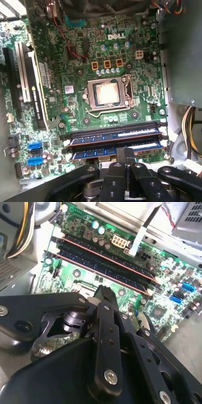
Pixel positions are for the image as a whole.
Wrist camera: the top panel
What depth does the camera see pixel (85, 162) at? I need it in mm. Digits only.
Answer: 252
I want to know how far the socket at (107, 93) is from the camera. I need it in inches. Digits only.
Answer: 9.9
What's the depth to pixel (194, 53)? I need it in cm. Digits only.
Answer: 17.2
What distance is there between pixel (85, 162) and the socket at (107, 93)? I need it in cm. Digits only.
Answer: 10.9
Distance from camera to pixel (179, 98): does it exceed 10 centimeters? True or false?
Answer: true
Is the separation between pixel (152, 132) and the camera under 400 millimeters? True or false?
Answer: true
